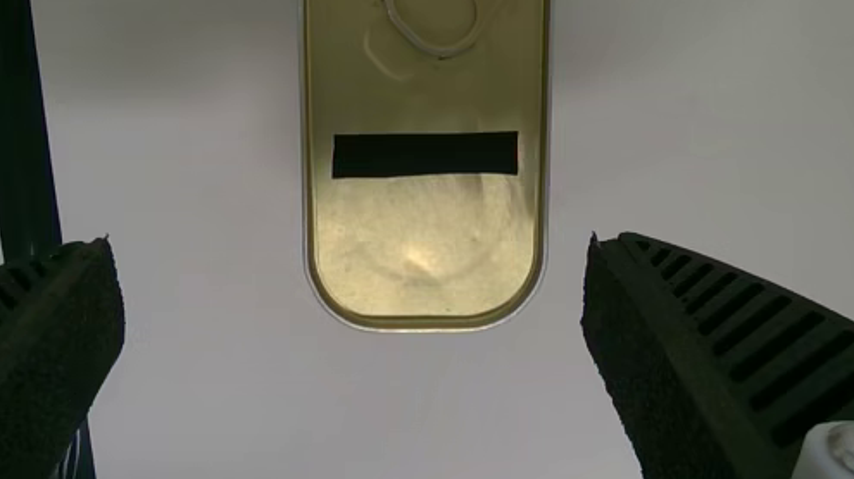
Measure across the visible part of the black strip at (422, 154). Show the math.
Physical size ≈ 4.3 cm
Endpoints: (333, 156), (516, 153)
Size in the image = √((516 - 333)² + (156 - 153)²) = 183 px
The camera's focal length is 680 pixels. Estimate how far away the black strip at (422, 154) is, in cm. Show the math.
Depth = focal length × physical size / size in the image = 680 × 4.3 / 183 = 16.0 cm
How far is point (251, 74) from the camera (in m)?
0.197
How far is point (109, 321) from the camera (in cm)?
11.3
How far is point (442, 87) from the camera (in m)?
0.156
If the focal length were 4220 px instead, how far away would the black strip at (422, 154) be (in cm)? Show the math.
Depth = focal length × physical size / size in the image = 4220 × 4.3 / 183 = 99.2 cm
